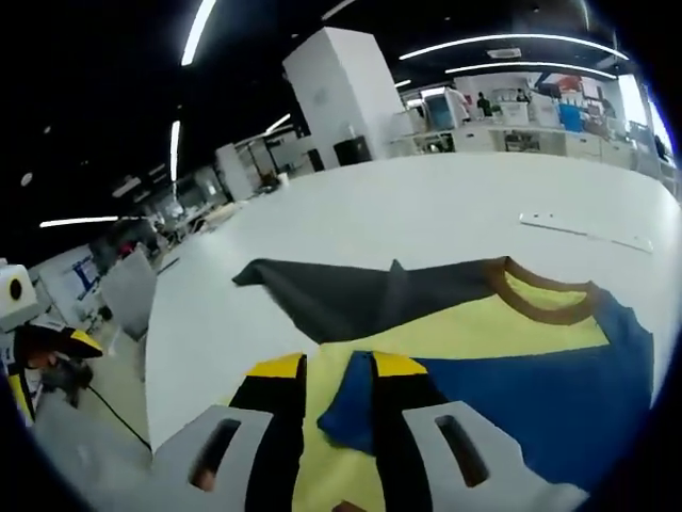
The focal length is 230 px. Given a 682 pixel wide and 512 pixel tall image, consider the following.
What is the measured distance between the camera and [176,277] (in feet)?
2.067

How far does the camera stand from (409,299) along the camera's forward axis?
22.4 cm

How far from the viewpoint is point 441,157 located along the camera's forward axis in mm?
759

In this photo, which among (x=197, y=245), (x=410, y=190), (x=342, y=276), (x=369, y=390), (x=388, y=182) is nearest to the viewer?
(x=369, y=390)

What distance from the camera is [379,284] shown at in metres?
0.267

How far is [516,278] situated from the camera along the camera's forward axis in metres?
0.182

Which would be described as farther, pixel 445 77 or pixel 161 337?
pixel 445 77

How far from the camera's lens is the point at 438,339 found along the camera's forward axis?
17.3cm

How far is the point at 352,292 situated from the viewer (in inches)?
10.71

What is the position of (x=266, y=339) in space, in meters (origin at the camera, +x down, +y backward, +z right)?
(0.101, -0.254, -0.085)

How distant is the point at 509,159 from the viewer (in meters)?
0.521

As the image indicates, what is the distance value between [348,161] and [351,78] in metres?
1.124

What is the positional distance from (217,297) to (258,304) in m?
0.134

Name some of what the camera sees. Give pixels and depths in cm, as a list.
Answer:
- garment (501, 353): 13.3 cm
- bench (426, 213): 39.4 cm

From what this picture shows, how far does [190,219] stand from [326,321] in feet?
19.577

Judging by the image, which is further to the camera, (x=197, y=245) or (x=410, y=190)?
(x=197, y=245)

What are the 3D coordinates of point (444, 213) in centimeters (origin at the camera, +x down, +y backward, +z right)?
(-7.8, -36.9, 19.5)

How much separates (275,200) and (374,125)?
6.855ft
